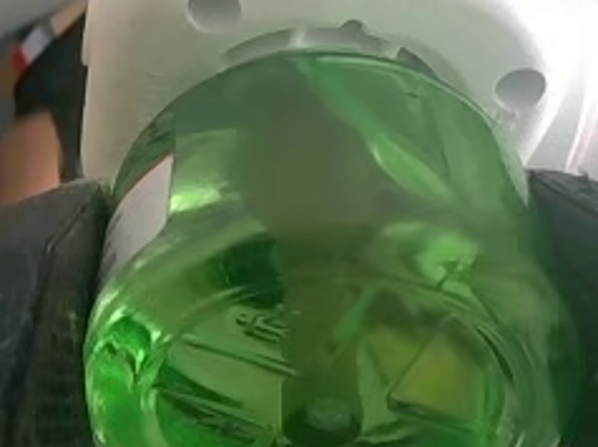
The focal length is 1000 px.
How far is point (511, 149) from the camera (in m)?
0.096
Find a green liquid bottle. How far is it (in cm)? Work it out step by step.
Position in the image: (332, 345)
Edges: (99, 302), (561, 302)
Size in pixels = 561 − 99 = 462 px
True size ≈ 3.7 cm
Distance = focal length × true size / size in pixels = 1000 × 3.7 / 462 = 8.0 cm
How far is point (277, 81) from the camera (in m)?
0.094
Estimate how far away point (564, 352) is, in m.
0.079
